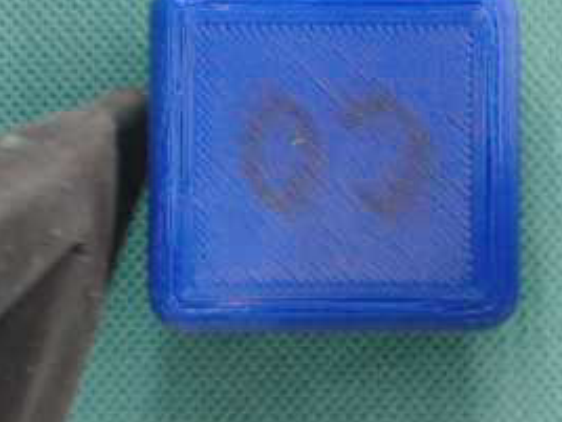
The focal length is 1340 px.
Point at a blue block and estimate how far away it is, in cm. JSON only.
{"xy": [334, 152], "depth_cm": 14.0}
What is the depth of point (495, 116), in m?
0.14
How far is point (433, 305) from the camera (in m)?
0.14
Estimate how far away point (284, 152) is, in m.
0.14
